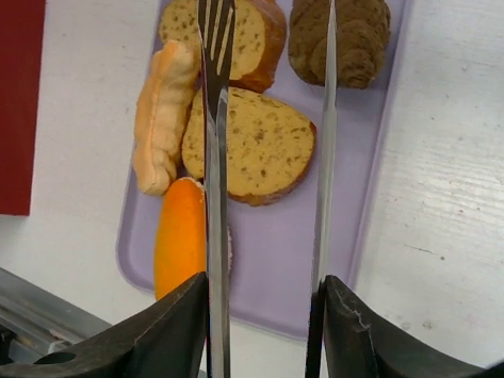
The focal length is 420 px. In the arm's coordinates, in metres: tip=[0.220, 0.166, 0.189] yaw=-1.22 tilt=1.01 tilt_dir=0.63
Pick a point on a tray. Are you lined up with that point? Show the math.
Tray: pixel (274, 233)
Where the gripper would land if lowered straight down: (368, 276)
Gap right in the picture ≈ -0.074 m
Gap up in the picture ≈ 0.033 m
Picture right, in the arm's axes = (cos(yaw), sin(yaw)) = (cos(-1.22), sin(-1.22)) = (0.344, -0.939)
Picture up, in the arm's axes = (-sin(yaw), cos(yaw)) = (0.939, 0.344)
Move = gap right × picture right + gap up × picture up = -0.074 × (0.344, -0.939) + 0.033 × (0.939, 0.344) = (0.006, 0.081) m
Goal = tip + move = (0.220, 0.166) + (0.006, 0.081) = (0.226, 0.247) m
Distance to move = √(0.006² + 0.081²) = 0.081 m
Lined up (within 0.02 m)? 0.081 ≥ 0.02, so no
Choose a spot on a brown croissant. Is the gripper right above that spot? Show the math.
Brown croissant: pixel (363, 15)
Where the gripper would land if lowered straight down: (368, 276)
Gap right in the picture ≈ 0.012 m
Gap up in the picture ≈ 0.163 m
Picture right, in the arm's axes = (cos(yaw), sin(yaw)) = (cos(-1.22), sin(-1.22)) = (0.344, -0.939)
Picture up, in the arm's axes = (-sin(yaw), cos(yaw)) = (0.939, 0.344)
Move = gap right × picture right + gap up × picture up = 0.012 × (0.344, -0.939) + 0.163 × (0.939, 0.344) = (0.157, 0.045) m
Goal = tip + move = (0.220, 0.166) + (0.157, 0.045) = (0.377, 0.211) m
Distance to move = √(0.157² + 0.045²) = 0.163 m
Lined up (within 0.02 m)? 0.163 ≥ 0.02, so no
